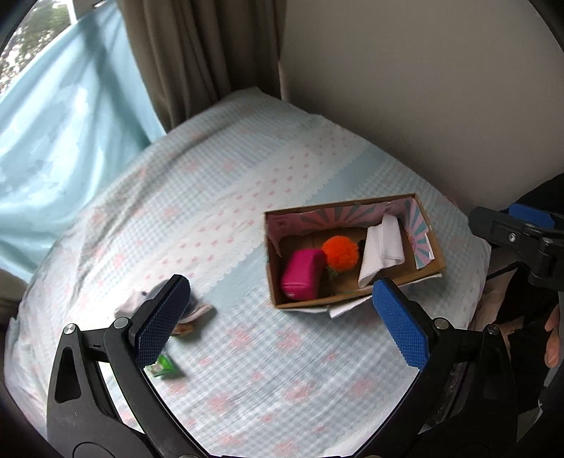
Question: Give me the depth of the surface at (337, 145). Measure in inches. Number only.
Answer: 24.3

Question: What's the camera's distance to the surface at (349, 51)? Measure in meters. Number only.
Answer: 0.547

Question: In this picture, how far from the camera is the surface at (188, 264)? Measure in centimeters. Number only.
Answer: 46.0

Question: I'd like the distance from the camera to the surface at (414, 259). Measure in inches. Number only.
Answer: 16.1

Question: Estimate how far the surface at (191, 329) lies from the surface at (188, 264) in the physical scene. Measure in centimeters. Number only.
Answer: 15.3

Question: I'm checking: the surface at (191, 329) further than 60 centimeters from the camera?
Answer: Nope.

